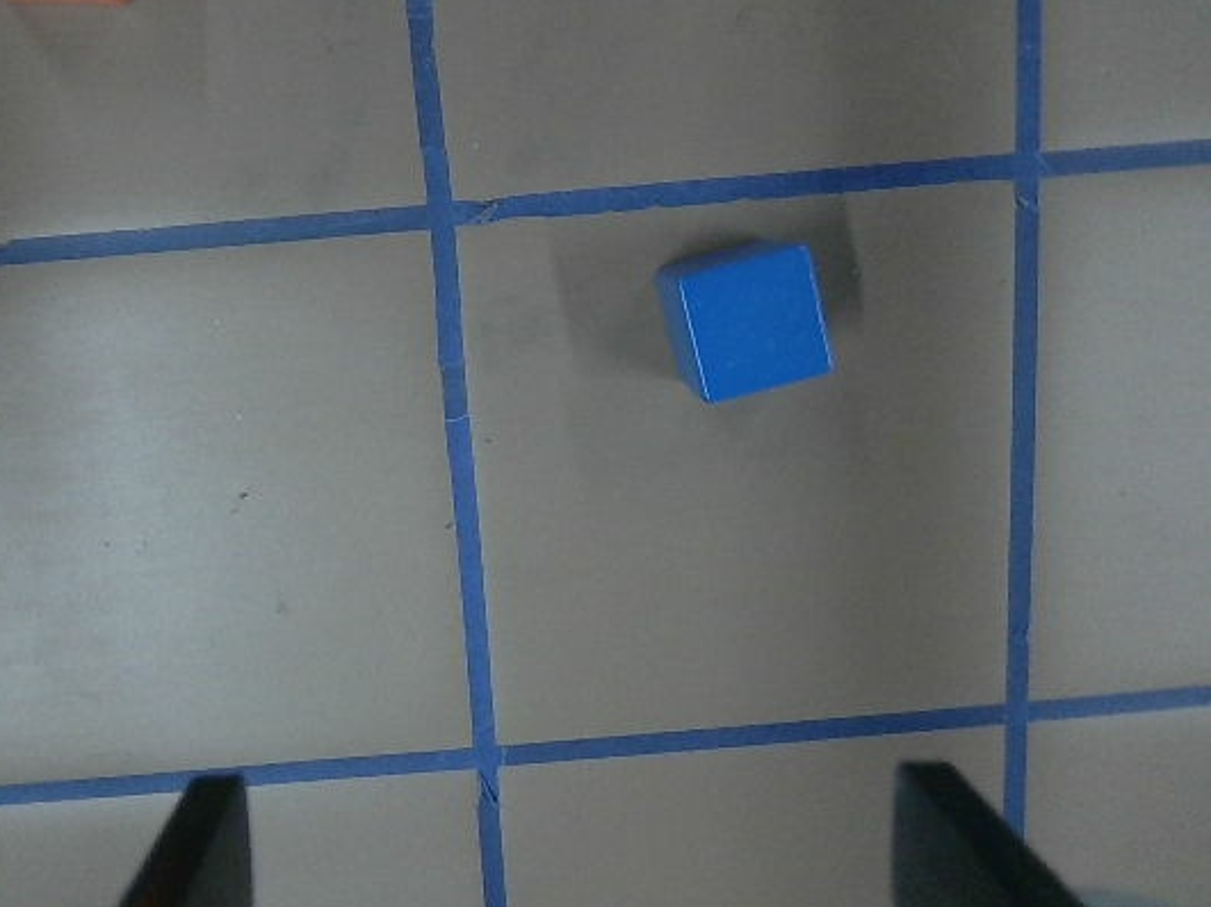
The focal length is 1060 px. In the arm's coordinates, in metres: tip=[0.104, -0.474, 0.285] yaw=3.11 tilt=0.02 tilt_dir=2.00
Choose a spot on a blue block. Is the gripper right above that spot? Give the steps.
Blue block: at (742, 308)
Going straight down, the gripper lands at: (511, 460)
Offset right in the picture ≈ 0.084 m
Offset up in the picture ≈ 0.065 m
Picture right, in the arm's axes = (cos(yaw), sin(yaw)) = (cos(3.11), sin(3.11)) = (-1.000, 0.032)
Picture up, in the arm's axes = (-sin(yaw), cos(yaw)) = (-0.032, -1.000)
Move = offset right × picture right + offset up × picture up = 0.084 × (-1.000, 0.032) + 0.065 × (-0.032, -1.000) = (-0.086, -0.062) m
Target = tip + move = (0.104, -0.474) + (-0.086, -0.062) = (0.018, -0.536) m
Length of the move = √((-0.086)² + (-0.062)²) = 0.106 m
Lined up (within 0.02 m)? 0.106 ≥ 0.02, so no
